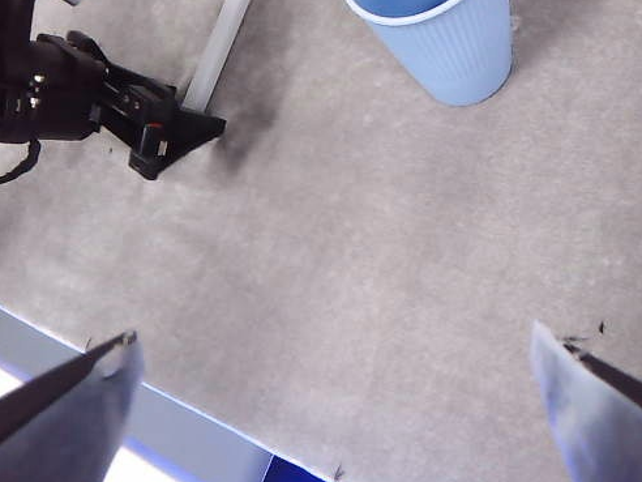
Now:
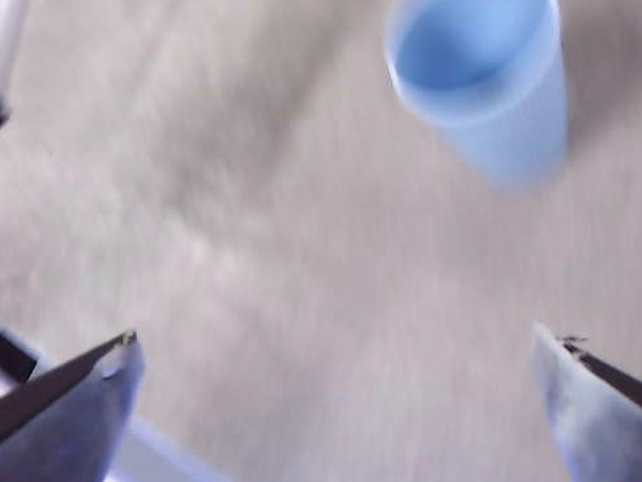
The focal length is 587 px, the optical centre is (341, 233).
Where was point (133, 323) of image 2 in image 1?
[85, 260]
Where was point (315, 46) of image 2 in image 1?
out of view
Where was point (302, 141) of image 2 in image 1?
[251, 71]
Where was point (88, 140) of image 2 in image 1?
hidden
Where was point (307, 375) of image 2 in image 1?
[265, 297]
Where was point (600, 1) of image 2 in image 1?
out of view
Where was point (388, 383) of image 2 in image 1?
[345, 298]
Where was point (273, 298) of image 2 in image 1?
[228, 227]
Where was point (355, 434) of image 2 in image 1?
[315, 348]
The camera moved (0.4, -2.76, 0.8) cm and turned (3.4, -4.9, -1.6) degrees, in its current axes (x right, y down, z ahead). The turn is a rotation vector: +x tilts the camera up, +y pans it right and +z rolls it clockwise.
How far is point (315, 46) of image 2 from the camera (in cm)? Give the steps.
In image 1: out of view, so can't triangulate
Depth: about 49.3 cm
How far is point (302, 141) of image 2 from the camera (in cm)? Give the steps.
In image 1: (251, 71)
Lens distortion: small
Corrected for the turn = (251, 71) rotated by (-3.4, 4.9, 1.6) degrees = (307, 108)
Disparity in y = 108 - 141 = -33 px
Pixels from centre = 108 - 233 = -125 px
Depth = (focal length * move down - pixels from centre * move ahead) / disparity = (587 * (-2.76) - (-125) * 0.8) / (-33) = (-1620.12 - (-100)) / (-33) = -1520.12 / (-33) = 46.1 cm
